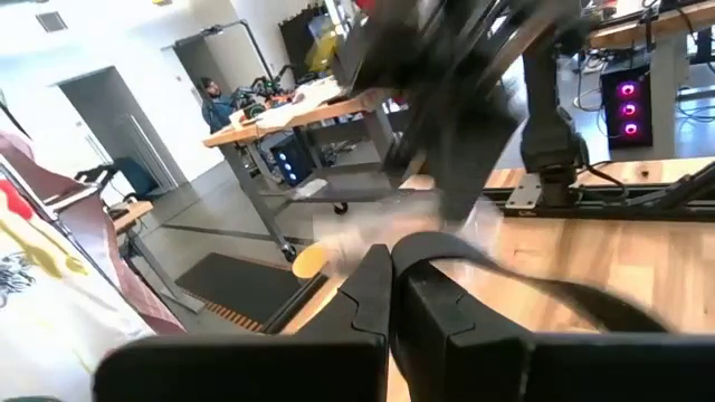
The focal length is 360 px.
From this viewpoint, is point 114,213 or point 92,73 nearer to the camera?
point 114,213

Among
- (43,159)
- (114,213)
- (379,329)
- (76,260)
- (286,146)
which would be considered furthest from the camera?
(286,146)

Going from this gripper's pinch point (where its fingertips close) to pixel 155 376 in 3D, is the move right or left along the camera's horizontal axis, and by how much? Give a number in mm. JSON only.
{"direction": "left", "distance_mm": 30}

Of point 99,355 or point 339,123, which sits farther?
point 339,123

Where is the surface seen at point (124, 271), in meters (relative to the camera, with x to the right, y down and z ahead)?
(-0.980, 0.282, 1.492)

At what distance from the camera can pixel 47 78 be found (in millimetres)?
4397

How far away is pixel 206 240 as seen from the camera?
3.512 metres

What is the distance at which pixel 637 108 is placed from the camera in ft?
6.438

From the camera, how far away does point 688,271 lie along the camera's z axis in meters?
0.434

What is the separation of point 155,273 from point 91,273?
5.593 ft

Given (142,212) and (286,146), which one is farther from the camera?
(286,146)

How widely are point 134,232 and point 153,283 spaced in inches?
18.03

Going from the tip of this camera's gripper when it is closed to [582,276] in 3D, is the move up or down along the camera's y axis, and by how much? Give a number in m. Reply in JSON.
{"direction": "down", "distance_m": 0.079}

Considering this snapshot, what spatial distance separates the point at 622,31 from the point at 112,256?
232.5 centimetres

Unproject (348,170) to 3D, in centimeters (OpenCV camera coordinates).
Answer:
(-8.3, -23.4, 251.4)

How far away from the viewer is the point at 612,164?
2.198 ft

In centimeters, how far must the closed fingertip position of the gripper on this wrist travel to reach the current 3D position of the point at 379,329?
5.0

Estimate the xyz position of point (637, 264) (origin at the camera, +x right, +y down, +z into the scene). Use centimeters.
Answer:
(36.5, 7.9, 47.1)

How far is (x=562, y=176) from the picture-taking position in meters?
0.586

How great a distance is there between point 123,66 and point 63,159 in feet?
4.665

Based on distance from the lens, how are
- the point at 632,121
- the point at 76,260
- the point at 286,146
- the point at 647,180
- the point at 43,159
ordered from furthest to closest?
the point at 286,146
the point at 632,121
the point at 43,159
the point at 76,260
the point at 647,180

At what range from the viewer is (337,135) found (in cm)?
242.7

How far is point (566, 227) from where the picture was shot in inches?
22.90

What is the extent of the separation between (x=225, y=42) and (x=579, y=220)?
4.796 metres

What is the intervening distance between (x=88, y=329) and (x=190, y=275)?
2042 mm

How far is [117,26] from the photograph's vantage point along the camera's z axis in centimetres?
462.8

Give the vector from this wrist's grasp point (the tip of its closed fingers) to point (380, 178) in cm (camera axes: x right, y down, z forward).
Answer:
(11.3, -17.6, 208.2)
